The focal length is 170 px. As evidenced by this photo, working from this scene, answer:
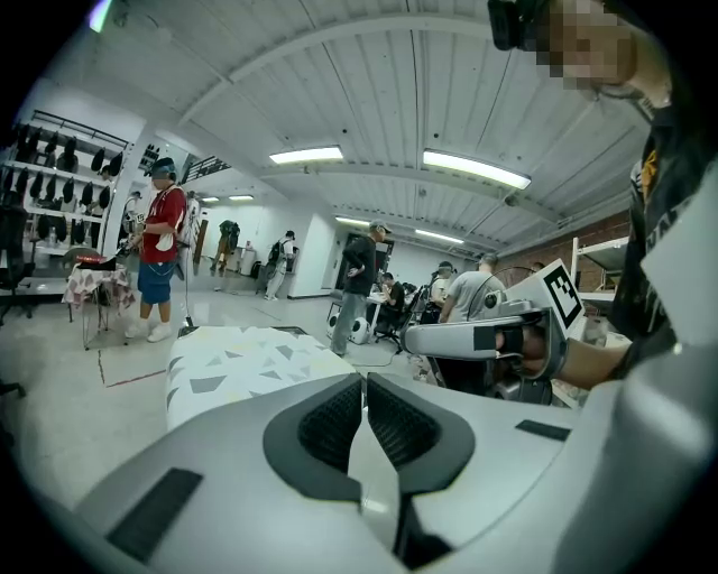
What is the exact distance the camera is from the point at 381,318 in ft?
10.121

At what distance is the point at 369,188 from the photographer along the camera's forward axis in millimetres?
3300

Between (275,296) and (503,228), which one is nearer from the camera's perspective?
(503,228)

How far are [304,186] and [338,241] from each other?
2196 mm

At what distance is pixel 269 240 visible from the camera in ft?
14.895

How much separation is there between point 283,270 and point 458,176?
12.554ft

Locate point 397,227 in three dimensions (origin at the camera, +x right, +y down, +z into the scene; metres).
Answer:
(1.047, -1.835, 4.819)

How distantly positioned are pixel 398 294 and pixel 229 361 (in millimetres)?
2678

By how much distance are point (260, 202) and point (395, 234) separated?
441.8cm

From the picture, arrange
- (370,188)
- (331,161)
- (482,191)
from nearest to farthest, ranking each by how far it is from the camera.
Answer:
(482,191) < (331,161) < (370,188)

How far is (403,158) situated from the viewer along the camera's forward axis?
2129 mm

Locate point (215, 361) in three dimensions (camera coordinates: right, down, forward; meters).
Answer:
(-0.493, 0.246, 0.443)

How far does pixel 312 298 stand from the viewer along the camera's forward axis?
16.639ft

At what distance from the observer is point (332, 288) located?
622.0 centimetres

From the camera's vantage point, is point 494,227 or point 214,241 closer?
point 494,227

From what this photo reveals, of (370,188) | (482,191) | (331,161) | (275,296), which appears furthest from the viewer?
(275,296)

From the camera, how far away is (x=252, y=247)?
15.315 ft

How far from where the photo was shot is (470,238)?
384.8 centimetres

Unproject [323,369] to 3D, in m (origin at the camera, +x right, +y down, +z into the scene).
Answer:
(-0.155, 0.324, 0.636)

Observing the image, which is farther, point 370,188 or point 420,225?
point 420,225

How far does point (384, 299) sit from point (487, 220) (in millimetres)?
2780

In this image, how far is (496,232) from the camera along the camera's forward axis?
10.796 feet

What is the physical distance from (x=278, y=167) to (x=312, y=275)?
296.0 centimetres
